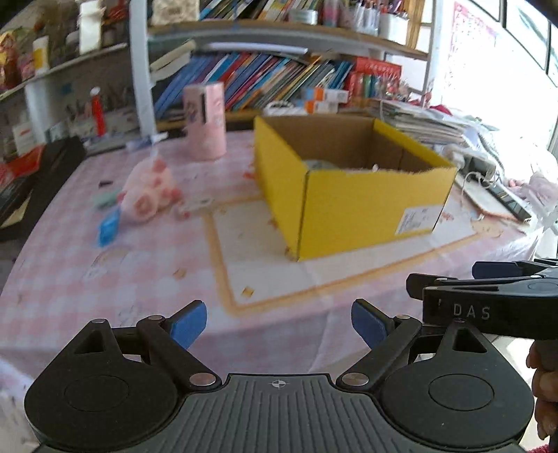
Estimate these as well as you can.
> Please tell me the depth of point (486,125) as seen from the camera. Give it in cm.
117.4 centimetres
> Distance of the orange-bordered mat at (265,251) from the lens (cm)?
32.6 centimetres
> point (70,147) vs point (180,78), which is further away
point (180,78)
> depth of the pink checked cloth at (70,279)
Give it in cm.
26.2 centimetres
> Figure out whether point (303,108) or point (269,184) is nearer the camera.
point (269,184)
